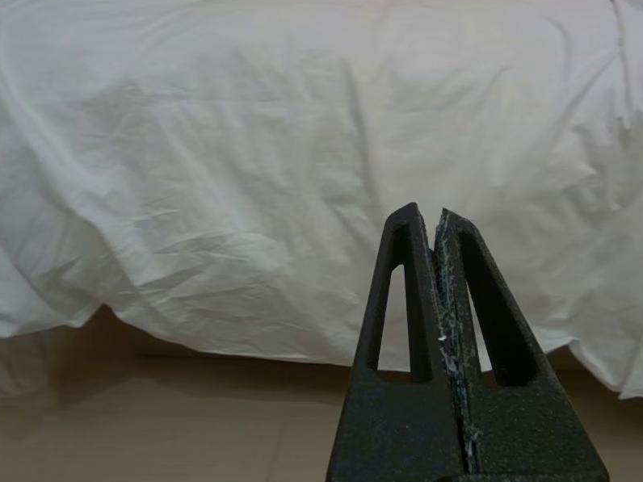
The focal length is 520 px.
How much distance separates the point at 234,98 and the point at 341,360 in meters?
0.361

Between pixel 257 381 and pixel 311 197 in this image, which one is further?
pixel 257 381

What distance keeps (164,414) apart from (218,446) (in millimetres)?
129

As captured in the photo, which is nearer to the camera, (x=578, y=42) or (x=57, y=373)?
(x=578, y=42)

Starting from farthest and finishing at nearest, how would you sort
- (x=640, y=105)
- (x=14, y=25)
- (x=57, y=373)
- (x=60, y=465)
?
(x=57, y=373)
(x=60, y=465)
(x=14, y=25)
(x=640, y=105)

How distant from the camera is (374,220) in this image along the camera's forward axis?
61.2 cm

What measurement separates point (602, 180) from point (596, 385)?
44.6 cm

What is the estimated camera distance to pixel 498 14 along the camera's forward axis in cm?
61.8

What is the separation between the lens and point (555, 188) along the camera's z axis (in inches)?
22.01

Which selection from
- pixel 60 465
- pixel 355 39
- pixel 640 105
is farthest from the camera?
pixel 60 465

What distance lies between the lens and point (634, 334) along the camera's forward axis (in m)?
0.587

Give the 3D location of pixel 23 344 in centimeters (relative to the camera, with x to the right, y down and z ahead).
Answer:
(-48.4, 17.1, 93.1)

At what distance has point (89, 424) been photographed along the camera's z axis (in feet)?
3.106

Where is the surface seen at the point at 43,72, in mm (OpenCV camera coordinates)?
(-334, -205, 692)

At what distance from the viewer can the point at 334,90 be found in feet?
2.017

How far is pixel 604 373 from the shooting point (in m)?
0.625

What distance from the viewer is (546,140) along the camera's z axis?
21.76 inches

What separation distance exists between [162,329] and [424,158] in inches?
16.37

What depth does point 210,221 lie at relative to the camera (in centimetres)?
65.3

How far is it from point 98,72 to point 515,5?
0.516 meters

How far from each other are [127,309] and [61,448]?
0.345 m

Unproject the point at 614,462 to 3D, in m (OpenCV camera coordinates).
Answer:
(0.436, 0.331, 0.721)

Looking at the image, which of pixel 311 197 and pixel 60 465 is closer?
pixel 311 197
